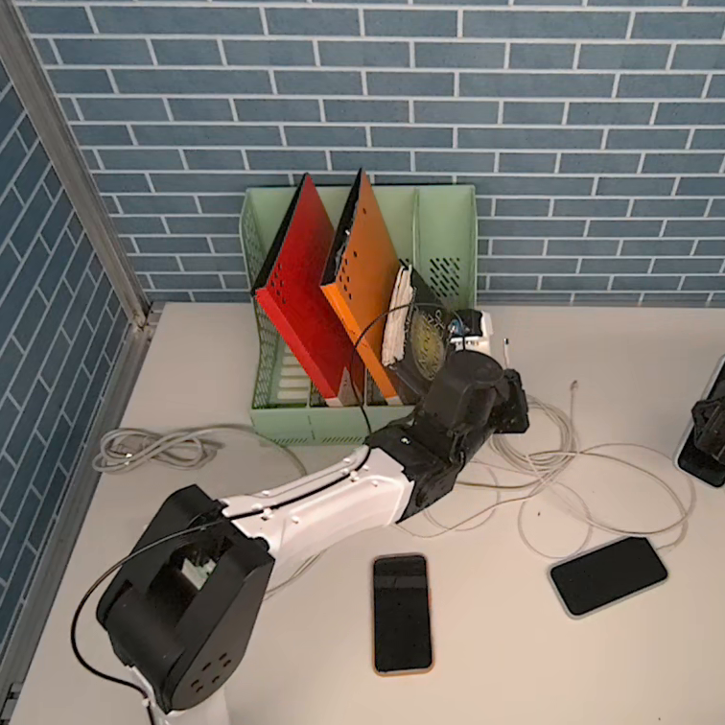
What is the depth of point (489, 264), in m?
1.203
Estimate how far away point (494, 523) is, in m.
0.973
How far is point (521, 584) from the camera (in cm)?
91.2
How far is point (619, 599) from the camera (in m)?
0.893
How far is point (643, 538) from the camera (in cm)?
95.0
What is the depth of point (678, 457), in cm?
80.4
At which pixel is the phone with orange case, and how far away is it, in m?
(400, 583), 0.891 m
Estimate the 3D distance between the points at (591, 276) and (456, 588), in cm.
59.3
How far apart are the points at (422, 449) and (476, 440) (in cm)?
7.5
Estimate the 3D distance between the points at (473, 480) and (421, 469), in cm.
38.0
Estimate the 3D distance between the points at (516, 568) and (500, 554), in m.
0.028
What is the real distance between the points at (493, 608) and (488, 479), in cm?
18.9
